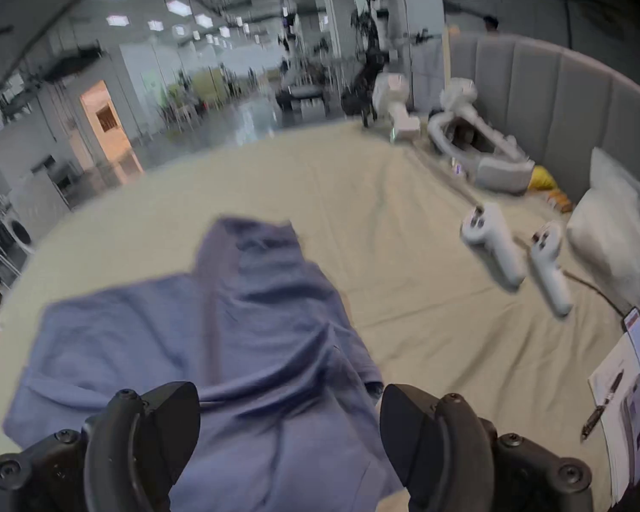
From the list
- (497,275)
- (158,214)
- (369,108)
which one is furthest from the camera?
(369,108)

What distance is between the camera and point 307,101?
10.156ft

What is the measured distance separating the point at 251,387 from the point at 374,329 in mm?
136

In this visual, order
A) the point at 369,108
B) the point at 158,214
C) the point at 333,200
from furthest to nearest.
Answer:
the point at 369,108 > the point at 158,214 > the point at 333,200

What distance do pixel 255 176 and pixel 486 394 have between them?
22.60 inches

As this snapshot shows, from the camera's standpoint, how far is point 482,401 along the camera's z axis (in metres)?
0.171

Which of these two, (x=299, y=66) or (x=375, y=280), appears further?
(x=299, y=66)

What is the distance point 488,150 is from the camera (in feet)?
1.505

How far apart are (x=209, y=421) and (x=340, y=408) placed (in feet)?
0.405

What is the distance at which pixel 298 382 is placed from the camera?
0.197m

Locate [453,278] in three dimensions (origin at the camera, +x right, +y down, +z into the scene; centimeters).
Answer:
(16.8, 2.5, 27.7)

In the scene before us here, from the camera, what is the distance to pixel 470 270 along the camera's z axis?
0.283 m

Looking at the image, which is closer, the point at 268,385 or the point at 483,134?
the point at 268,385

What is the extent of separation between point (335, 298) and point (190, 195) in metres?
0.462

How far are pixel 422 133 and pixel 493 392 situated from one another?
64.0 centimetres

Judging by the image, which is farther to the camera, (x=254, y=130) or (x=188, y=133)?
(x=188, y=133)

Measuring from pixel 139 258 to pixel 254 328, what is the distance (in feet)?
0.993

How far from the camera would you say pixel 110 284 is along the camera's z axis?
13.08 inches

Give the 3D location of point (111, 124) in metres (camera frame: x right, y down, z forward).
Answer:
(-5.547, -3.868, 4.362)

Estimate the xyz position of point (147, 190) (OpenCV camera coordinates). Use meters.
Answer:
(-0.548, -0.225, 0.633)

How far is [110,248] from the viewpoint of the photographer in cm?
42.2

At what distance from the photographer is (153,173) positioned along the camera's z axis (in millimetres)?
765

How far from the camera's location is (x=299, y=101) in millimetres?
3128
